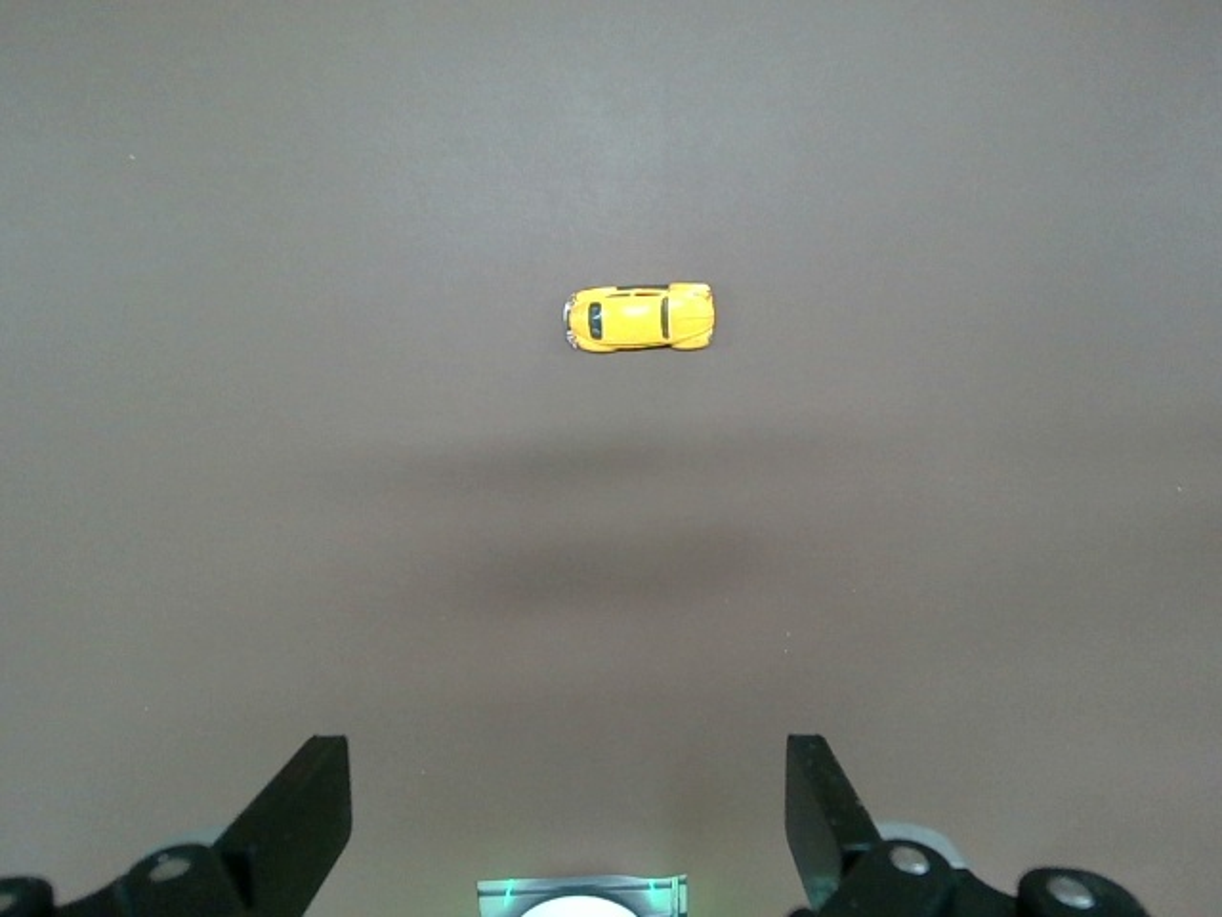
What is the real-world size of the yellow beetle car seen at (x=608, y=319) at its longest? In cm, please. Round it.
roughly 11 centimeters
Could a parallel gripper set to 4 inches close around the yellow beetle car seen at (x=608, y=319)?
yes
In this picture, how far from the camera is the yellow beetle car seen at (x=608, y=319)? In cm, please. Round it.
roughly 52 centimeters
